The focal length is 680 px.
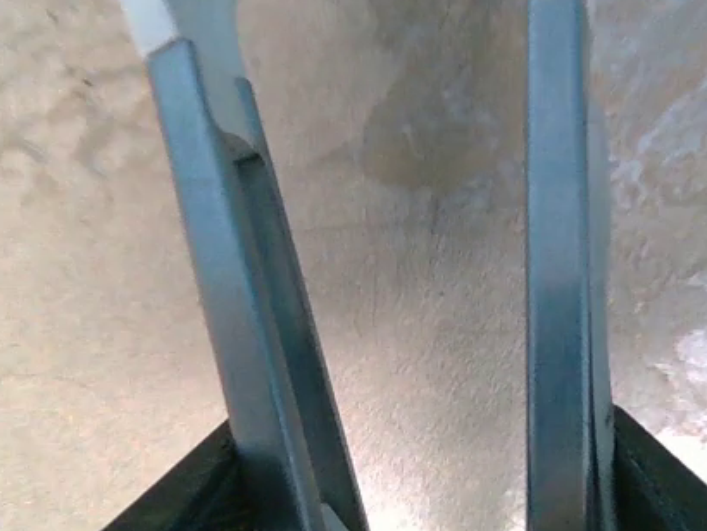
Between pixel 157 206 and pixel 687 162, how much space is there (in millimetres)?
106

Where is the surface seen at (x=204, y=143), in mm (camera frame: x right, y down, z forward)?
(-18, -15, 82)

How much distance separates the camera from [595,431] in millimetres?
78

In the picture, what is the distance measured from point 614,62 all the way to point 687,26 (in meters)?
0.015

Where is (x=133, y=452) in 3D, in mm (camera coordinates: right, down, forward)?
(-45, 39, 149)

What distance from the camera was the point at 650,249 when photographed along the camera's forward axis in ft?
0.420

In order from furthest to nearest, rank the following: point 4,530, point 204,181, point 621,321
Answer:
point 4,530
point 621,321
point 204,181

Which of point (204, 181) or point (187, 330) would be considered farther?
point (187, 330)

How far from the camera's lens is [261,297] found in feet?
0.266

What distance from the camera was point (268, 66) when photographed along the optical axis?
13.3 cm

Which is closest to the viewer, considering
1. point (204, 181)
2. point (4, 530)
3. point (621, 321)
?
point (204, 181)

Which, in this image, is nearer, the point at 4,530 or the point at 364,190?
the point at 364,190

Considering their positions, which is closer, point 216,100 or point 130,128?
point 216,100

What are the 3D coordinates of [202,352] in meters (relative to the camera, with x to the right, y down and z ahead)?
(-0.031, 0.018, 0.143)

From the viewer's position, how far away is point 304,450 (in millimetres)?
82

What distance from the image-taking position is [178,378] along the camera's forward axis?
0.145m

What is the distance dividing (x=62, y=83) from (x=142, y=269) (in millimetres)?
41

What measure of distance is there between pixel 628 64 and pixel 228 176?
0.084 metres

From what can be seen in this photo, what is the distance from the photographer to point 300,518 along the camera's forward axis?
0.080 metres

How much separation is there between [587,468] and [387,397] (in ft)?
0.221

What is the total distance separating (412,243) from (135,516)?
0.257 feet

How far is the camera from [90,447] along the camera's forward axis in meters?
0.150

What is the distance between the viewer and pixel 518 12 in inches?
4.93
